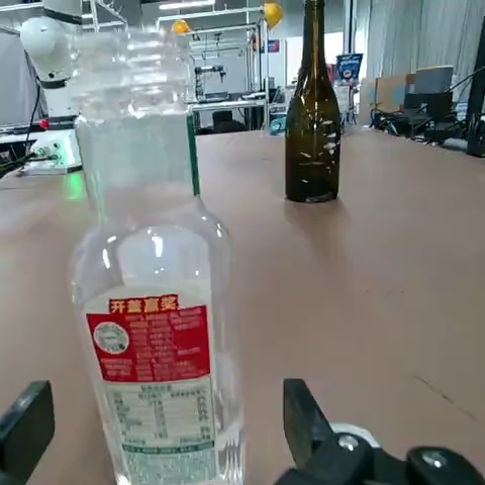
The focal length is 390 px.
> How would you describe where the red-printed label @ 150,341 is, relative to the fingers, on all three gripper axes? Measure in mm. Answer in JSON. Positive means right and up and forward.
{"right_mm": -6, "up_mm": 25, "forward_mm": -21}
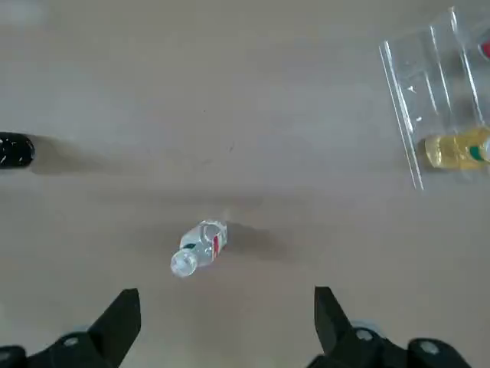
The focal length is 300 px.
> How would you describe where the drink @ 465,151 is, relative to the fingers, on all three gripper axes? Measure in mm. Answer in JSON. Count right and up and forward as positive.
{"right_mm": 334, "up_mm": 72, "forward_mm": 293}
